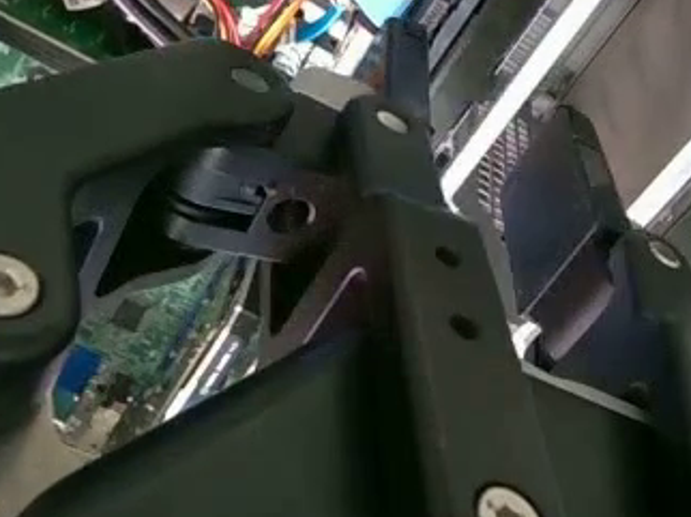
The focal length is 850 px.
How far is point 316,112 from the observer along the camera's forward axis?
118 mm

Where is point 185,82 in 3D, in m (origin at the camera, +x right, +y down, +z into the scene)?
(-0.019, -0.021, 0.104)

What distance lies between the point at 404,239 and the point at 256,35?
0.717 feet

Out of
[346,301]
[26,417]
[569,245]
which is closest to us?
[26,417]

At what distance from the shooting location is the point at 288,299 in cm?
11.0

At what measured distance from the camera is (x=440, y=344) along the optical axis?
0.08 metres

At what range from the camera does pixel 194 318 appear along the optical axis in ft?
1.48

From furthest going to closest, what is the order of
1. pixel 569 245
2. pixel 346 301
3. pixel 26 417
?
pixel 569 245, pixel 346 301, pixel 26 417

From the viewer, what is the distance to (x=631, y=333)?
0.11 meters

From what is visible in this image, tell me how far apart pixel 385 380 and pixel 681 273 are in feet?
0.20

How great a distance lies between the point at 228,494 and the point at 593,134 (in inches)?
4.18

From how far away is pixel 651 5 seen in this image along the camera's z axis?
0.31m

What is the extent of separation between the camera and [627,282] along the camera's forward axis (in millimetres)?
116

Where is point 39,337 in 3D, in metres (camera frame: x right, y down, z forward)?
(-0.023, 0.006, 0.069)

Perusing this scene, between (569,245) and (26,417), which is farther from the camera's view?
(569,245)

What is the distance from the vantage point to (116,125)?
0.09m

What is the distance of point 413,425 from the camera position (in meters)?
0.07

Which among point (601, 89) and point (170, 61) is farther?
point (601, 89)

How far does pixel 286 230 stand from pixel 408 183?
0.02 m

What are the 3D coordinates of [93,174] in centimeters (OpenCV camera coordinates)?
(-2.5, -0.8, 8.6)

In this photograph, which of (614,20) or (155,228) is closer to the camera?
(155,228)

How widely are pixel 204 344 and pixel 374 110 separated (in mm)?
264

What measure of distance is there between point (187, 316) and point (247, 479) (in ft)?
1.28
